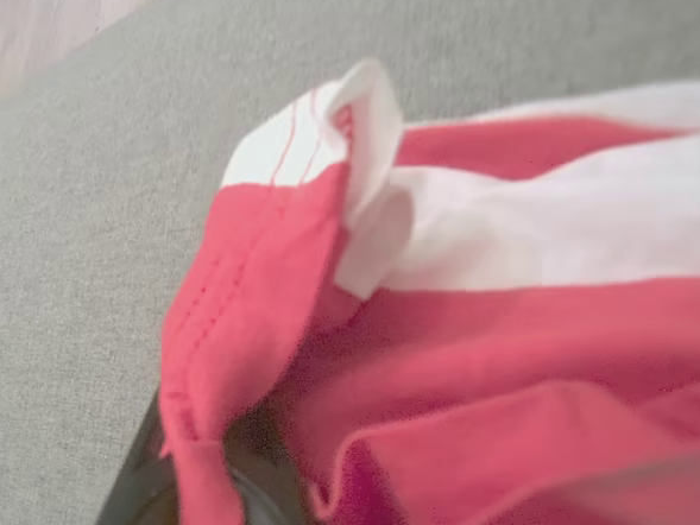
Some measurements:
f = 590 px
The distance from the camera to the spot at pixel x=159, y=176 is 232 mm.
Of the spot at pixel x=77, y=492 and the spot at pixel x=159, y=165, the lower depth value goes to the spot at pixel x=77, y=492.
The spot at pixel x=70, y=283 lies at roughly 241 mm from the camera.
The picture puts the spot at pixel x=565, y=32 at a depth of 166 mm.
